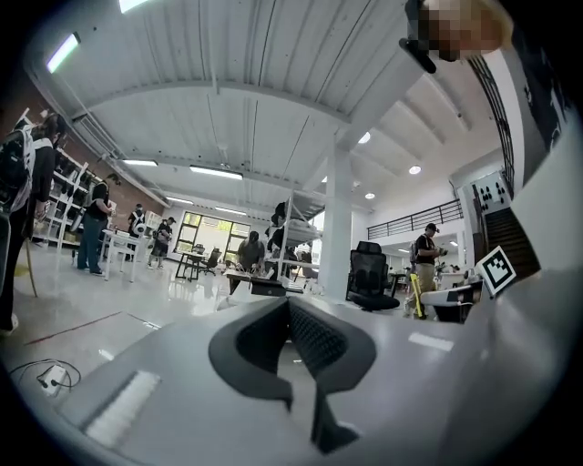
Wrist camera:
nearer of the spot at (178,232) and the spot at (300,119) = the spot at (300,119)
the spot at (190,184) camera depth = 398 centimeters
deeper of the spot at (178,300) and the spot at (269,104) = the spot at (178,300)
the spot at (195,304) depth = 207 centimeters
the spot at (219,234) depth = 475 centimeters
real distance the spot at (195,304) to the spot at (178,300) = 32 centimeters
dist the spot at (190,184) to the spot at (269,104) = 394 centimeters
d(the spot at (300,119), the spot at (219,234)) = 446 centimeters
